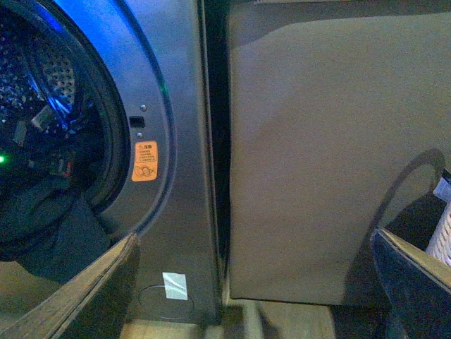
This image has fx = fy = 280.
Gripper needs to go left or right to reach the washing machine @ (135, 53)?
Left
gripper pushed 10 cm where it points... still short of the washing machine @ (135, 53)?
Yes
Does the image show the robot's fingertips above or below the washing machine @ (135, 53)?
Below
